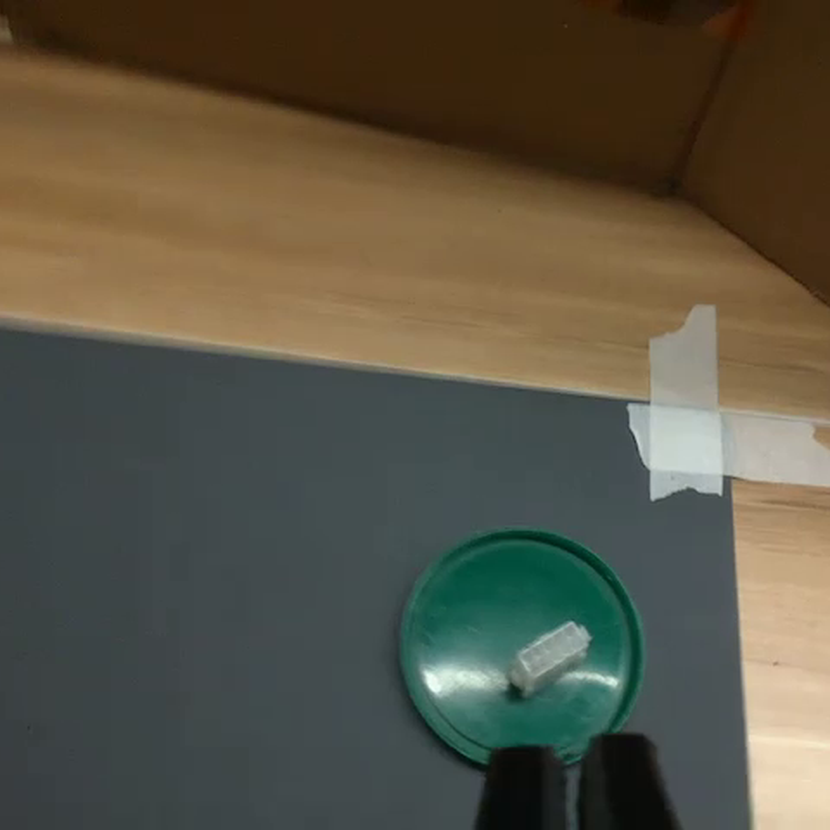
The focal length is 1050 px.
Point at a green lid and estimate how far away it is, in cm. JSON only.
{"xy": [481, 621], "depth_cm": 37.7}
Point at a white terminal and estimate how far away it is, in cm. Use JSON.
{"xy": [547, 657], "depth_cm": 34.9}
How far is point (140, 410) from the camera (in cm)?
40.2
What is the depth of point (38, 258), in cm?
42.8
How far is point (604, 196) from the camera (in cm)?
48.9
